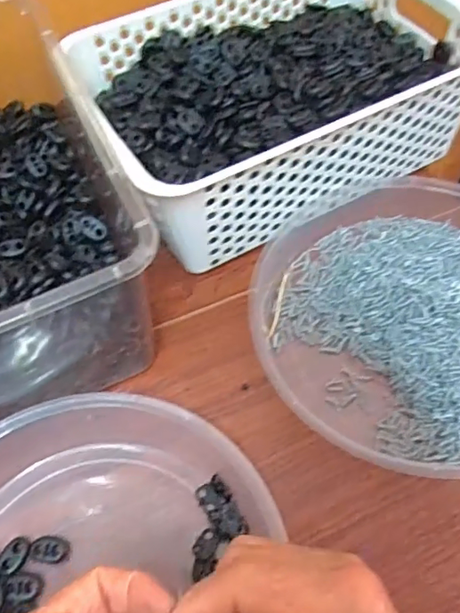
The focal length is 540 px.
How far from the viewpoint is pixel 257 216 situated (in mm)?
403

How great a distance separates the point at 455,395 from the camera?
0.346m

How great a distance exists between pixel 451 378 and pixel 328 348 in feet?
0.280

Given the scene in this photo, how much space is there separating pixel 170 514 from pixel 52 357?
0.121m

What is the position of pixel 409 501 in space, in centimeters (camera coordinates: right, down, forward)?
(11.1, 12.0, 33.1)

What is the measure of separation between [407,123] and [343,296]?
14.1cm

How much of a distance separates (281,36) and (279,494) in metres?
0.370

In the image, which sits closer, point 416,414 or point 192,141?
point 416,414

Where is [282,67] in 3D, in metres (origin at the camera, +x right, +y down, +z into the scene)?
(0.043, -0.197, 0.435)

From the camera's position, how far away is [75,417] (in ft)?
1.232

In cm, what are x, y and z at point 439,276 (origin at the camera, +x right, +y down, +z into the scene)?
(15.0, -2.2, 37.7)

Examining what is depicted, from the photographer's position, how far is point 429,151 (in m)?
0.452

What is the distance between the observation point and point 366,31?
451 millimetres

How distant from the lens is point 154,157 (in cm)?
39.7

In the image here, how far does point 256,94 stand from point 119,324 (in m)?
0.216

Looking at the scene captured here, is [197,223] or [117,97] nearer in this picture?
[197,223]

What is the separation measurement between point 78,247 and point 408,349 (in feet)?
0.794

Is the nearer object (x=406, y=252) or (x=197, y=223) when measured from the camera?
(x=197, y=223)

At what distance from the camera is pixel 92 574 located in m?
0.246

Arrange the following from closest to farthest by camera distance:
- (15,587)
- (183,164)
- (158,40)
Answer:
1. (15,587)
2. (183,164)
3. (158,40)

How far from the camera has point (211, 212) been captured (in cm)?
36.4

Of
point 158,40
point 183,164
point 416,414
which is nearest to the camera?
point 416,414

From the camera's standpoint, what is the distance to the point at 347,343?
15.23 inches
